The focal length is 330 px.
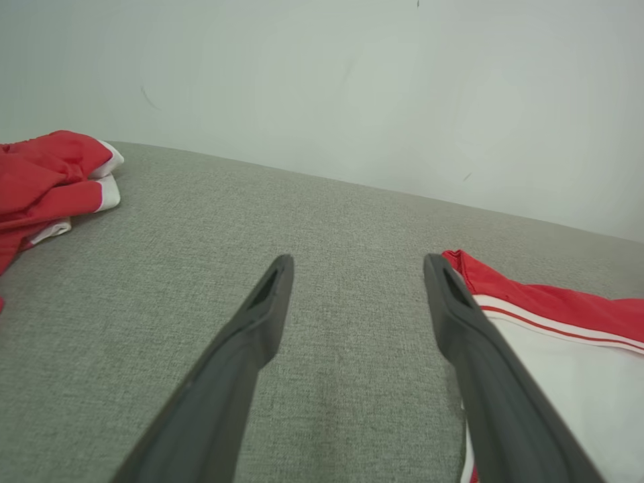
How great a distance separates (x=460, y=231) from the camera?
0.348 m

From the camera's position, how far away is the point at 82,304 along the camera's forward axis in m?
0.196

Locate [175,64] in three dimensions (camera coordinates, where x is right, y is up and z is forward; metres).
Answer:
(-0.226, 0.272, 0.510)

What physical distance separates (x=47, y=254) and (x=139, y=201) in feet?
0.273

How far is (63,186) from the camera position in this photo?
0.805 ft

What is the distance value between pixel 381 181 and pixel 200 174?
1.126 feet

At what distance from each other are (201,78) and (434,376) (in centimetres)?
53.5

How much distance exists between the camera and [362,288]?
0.239 m

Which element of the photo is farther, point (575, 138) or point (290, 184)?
point (575, 138)

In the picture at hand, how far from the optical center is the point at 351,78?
1.688 feet

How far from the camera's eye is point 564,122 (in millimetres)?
539

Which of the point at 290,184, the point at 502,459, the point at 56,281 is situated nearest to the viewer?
the point at 502,459

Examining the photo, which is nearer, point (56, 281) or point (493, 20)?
point (56, 281)

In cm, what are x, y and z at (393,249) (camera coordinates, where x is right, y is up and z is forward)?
(6.2, -0.7, 28.6)

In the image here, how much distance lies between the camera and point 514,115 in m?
0.536

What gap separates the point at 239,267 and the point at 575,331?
0.242m

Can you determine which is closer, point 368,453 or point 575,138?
point 368,453

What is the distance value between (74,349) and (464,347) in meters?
0.190

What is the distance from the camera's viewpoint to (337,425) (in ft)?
0.532

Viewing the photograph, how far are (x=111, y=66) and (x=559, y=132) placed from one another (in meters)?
0.758

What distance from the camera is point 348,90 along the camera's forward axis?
523 mm

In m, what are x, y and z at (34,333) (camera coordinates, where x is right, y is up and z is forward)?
(-0.149, -0.047, 0.178)

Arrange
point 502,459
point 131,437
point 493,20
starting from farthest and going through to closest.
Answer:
1. point 493,20
2. point 131,437
3. point 502,459
